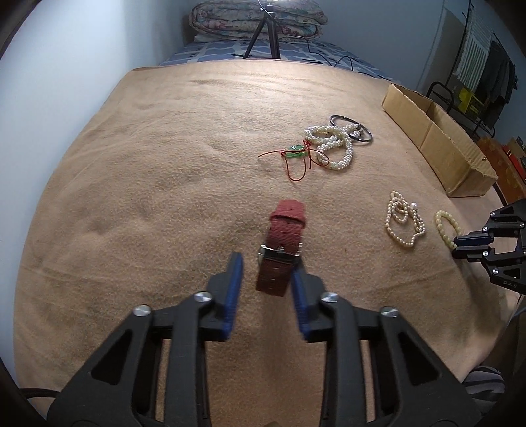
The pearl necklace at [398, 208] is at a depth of 18.7 cm.
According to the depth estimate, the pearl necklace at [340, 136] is 24.6 cm from the camera.
